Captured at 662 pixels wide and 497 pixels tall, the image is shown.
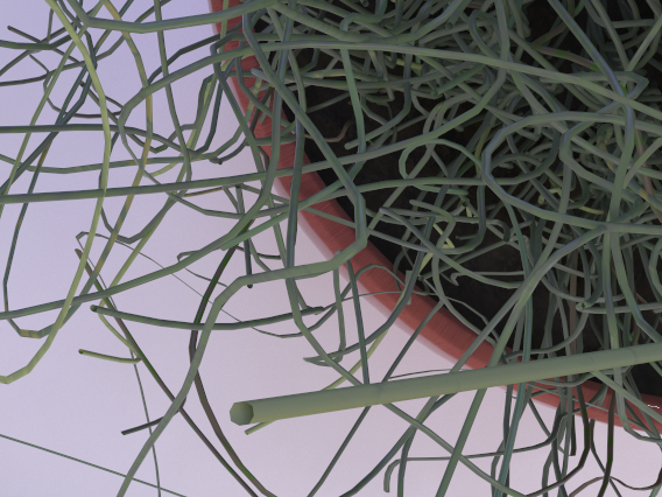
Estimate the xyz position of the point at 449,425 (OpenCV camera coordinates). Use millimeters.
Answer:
(38, 57, 333)

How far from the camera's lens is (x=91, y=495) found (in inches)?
12.8

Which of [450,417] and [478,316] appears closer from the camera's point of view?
[478,316]

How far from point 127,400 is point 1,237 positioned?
7 cm

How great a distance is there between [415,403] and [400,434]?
0.04 feet

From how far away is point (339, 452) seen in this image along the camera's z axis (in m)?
0.21

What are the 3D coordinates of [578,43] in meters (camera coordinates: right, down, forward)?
(0.06, -0.05, 0.24)

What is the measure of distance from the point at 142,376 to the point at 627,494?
0.16 meters

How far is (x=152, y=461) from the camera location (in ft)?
1.07

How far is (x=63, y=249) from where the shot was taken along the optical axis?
327mm

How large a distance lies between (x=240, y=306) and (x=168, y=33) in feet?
0.30

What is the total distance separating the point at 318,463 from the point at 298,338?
0.04m

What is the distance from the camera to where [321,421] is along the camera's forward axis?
330 mm

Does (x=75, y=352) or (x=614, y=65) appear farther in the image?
(x=75, y=352)

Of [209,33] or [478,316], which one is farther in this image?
[209,33]

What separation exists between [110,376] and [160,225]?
5 centimetres

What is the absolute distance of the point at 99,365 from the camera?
33 cm

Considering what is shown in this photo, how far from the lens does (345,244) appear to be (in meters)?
0.22

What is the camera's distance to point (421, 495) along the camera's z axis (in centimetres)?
33

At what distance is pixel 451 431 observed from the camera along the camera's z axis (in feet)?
1.09

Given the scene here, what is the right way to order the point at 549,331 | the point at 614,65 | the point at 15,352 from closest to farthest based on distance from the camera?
the point at 549,331 → the point at 614,65 → the point at 15,352

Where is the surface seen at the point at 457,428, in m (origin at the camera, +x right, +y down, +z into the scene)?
(0.04, 0.06, 0.33)

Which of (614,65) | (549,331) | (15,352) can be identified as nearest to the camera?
(549,331)
